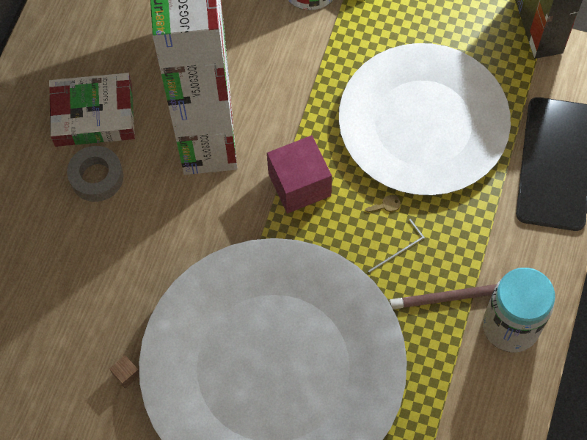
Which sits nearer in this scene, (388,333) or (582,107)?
(388,333)

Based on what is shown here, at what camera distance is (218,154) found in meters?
1.297

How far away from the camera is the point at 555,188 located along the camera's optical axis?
1.313 meters

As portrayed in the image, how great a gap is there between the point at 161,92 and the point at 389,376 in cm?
42.0

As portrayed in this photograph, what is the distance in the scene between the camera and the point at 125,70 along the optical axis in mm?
1388

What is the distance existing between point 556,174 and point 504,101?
100 mm

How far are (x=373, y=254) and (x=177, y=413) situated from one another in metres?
0.268

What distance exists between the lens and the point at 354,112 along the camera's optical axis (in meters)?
1.345

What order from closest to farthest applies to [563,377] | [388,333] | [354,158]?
1. [388,333]
2. [354,158]
3. [563,377]

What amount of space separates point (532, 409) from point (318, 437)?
218 mm

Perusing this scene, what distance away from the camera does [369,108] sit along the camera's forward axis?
1353mm

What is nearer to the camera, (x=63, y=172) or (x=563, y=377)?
(x=63, y=172)

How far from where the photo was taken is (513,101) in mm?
1362

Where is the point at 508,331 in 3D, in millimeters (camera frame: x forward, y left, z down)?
(1191, -211, 110)

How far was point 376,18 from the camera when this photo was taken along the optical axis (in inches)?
55.41

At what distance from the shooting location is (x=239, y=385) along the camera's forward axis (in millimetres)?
1233

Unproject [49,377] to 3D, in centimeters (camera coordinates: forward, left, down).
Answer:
(124.6, 25.0, 16.1)
